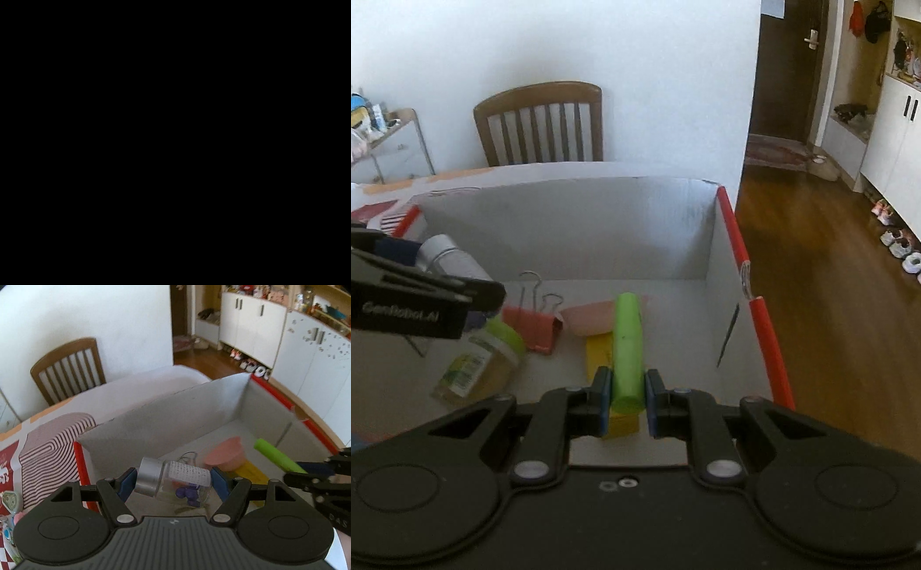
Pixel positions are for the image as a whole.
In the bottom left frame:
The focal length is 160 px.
Tell me by how much the surface at x=215, y=359 is farther from the camera than the surface at x=88, y=368. Measure in inches.
Answer: 47.2
Tell me the distance between the camera and the white box at x=167, y=414. Measure in inches.
Answer: 8.3
Say the depth of the surface at x=136, y=395. Measure in inches.
Answer: 14.3
Which is nearer to us in this shot, the surface at x=164, y=475 or the surface at x=179, y=294?
Answer: surface at x=164, y=475
How much distance separates the camera from the surface at x=189, y=412? Measure in inches.
Answer: 9.0
Between the surface at x=177, y=430 and the white box at x=167, y=414, what's the distance? Measure in inches.
Answer: 1.5
Looking at this photo, what's the depth of the surface at x=177, y=430? Measure in inches.
Answer: 9.4
